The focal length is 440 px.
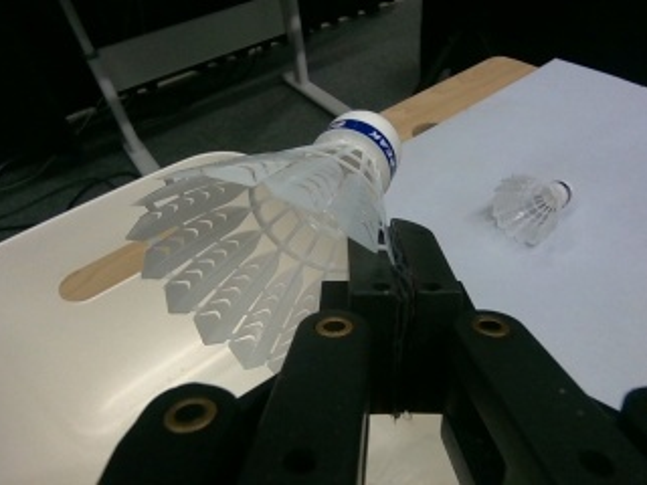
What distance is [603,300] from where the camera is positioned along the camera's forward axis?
1.115ft

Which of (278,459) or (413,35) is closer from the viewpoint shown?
(278,459)

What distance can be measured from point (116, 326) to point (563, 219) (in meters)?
0.390

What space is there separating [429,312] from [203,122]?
196.2 centimetres

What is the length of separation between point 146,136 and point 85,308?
1.749 metres

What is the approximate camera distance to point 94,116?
193.1 cm

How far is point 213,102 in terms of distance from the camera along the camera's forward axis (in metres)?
2.008

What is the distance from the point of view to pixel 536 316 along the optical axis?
0.337m

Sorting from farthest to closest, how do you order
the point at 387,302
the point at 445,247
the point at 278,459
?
1. the point at 445,247
2. the point at 387,302
3. the point at 278,459

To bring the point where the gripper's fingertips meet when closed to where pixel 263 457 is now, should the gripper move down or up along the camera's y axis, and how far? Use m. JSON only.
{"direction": "down", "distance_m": 0.017}

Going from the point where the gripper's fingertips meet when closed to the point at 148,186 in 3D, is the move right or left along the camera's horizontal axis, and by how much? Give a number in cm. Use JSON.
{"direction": "left", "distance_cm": 11.9}

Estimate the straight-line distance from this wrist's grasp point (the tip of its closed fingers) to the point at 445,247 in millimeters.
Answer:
301

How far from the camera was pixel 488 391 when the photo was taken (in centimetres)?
6.1

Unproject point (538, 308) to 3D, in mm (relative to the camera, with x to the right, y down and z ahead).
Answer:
(173, 53, 342)

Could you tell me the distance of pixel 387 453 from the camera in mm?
276

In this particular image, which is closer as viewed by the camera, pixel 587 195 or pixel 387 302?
pixel 387 302

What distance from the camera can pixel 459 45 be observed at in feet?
5.131

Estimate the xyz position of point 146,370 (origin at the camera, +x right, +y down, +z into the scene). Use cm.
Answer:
(-12.9, 9.4, 32.6)

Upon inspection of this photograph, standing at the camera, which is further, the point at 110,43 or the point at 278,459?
the point at 110,43

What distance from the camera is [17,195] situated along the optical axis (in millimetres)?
1664

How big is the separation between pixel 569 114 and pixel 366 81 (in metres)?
1.592

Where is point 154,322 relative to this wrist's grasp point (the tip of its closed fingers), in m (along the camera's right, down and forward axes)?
(-0.135, 0.049, 0.204)

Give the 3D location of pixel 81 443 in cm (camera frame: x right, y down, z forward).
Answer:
(-15.3, 12.8, 28.5)

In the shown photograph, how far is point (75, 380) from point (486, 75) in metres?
0.649

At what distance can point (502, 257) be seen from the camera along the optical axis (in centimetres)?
38.2

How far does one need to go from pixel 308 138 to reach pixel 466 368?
171.0 centimetres

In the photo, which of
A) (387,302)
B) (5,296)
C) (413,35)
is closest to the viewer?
(387,302)
